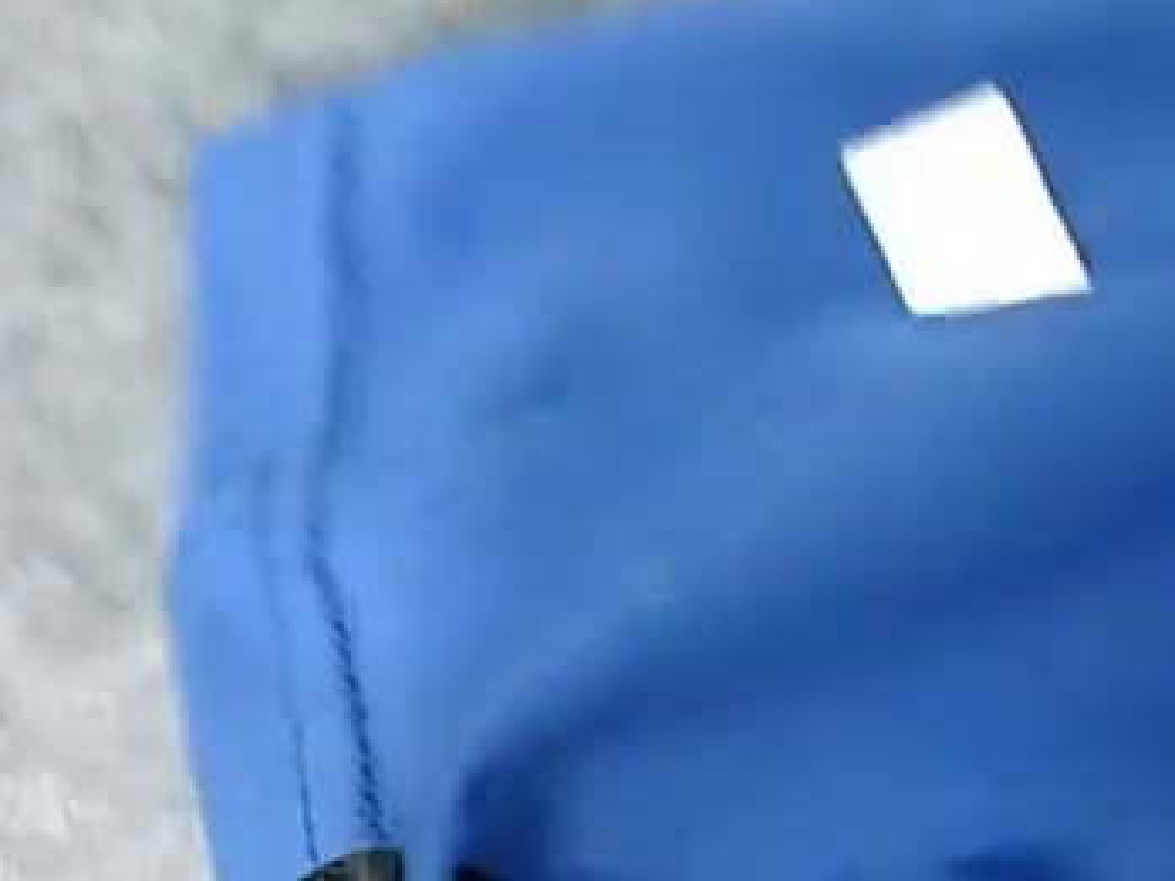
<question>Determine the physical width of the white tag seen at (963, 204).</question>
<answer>about 0.7 in</answer>
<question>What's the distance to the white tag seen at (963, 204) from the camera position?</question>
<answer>about 6.2 in</answer>
